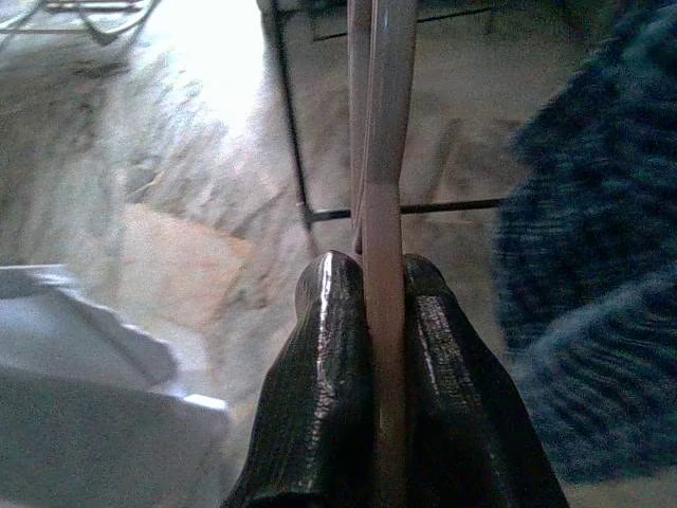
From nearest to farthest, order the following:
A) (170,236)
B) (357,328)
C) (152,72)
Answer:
(357,328) < (170,236) < (152,72)

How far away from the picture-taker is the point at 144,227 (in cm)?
83.1

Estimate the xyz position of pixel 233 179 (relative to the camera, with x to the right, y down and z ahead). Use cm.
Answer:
(-21.3, -14.5, 87.0)

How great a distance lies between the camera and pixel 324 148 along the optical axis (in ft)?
2.911

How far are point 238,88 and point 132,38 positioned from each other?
1.367 feet

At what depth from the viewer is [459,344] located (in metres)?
0.063

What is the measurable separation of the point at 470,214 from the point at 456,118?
241 mm

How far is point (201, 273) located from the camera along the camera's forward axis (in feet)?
2.508

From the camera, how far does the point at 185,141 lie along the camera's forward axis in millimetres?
940

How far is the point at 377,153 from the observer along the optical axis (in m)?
0.077

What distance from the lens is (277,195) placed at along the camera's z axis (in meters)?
0.837

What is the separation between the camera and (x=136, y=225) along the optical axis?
2.737 ft

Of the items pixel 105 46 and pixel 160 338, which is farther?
pixel 105 46

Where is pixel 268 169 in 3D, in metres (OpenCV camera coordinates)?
(-0.143, -0.165, 0.873)

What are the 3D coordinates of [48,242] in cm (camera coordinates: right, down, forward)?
(-56.7, -1.5, 83.3)

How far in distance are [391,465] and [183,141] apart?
983 mm

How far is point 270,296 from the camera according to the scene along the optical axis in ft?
2.383

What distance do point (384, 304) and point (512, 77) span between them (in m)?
1.012

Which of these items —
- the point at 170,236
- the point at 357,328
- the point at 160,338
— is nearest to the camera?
the point at 357,328

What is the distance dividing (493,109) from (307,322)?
93.5 cm

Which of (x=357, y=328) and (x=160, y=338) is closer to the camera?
(x=357, y=328)

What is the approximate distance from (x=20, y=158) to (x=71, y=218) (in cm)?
25.1

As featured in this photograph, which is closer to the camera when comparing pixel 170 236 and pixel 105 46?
pixel 170 236
